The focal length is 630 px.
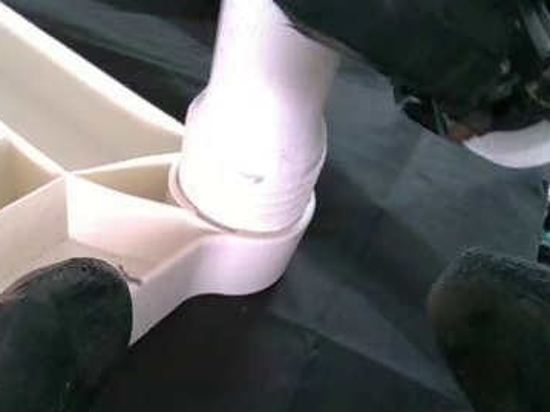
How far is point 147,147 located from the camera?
27.0 centimetres

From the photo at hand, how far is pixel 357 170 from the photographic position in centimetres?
33.9

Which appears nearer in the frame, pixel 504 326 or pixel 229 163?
pixel 504 326

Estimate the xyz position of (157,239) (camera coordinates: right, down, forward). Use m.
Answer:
(-0.045, 0.013, 0.235)

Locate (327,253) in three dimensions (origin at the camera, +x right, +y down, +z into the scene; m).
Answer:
(0.024, 0.022, 0.289)

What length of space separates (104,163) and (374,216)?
0.134 m

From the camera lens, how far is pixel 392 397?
243 millimetres

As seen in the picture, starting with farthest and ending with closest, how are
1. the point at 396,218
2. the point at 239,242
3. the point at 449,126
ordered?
the point at 396,218
the point at 239,242
the point at 449,126

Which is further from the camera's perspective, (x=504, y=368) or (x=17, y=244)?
(x=17, y=244)

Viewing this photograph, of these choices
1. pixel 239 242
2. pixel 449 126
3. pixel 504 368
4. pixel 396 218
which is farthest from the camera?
pixel 396 218

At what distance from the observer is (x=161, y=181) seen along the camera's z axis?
0.809 ft

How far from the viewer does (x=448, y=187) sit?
1.139ft

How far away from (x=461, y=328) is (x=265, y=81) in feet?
0.385

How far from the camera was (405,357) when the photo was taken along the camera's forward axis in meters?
0.258

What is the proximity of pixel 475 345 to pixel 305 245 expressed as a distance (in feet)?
0.664

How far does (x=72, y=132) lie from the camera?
280mm

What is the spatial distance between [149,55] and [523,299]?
294 mm

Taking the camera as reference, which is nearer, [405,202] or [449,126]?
[449,126]

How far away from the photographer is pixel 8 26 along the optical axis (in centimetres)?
28.2

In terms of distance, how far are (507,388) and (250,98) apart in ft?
0.447

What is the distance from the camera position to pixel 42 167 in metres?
0.231

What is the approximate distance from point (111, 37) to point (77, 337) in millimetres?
292

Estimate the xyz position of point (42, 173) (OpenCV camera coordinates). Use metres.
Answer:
(-0.088, -0.012, 0.232)
